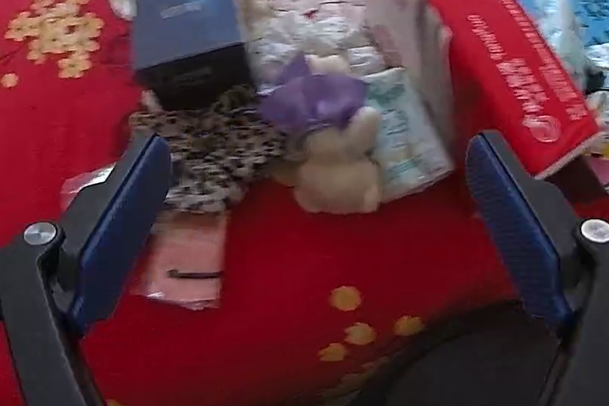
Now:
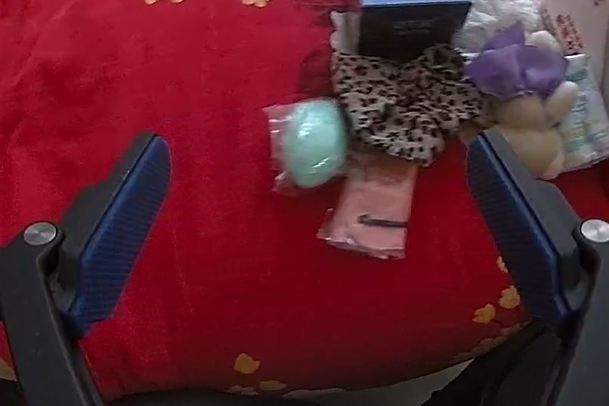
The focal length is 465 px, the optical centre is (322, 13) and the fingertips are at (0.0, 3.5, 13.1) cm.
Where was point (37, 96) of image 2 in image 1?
out of view
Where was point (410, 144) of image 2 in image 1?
[200, 198]
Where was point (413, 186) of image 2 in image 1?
[225, 235]
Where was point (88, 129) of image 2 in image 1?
out of view
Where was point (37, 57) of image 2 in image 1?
out of view
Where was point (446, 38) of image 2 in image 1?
[244, 77]
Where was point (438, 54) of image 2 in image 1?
[238, 96]
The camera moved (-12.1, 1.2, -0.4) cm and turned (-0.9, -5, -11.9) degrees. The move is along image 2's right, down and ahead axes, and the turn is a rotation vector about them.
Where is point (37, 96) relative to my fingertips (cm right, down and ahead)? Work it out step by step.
Match in image 1: out of view, so can't triangulate
Estimated depth ≈ 26.8 cm
Right of the camera ≈ -19.2 cm
Down from the camera ≈ 5.6 cm
Offset = (right, down, depth) - fingertips = (-19.2, 5.6, 26.8) - (0.0, 3.5, 13.1) = (-19.2, 2.1, 13.7) cm
Between the fingers? no
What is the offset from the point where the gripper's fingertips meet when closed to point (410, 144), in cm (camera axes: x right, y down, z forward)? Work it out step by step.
Match in image 1: (200, 198)
Lens distortion: too large to triangulate
Estimated depth ≈ 26.1 cm
Right of the camera ≈ 5.2 cm
Down from the camera ≈ 7.7 cm
Offset = (right, down, depth) - fingertips = (5.2, 7.7, 26.1) - (0.0, 3.5, 13.1) = (5.2, 4.2, 13.0) cm
Between the fingers? no
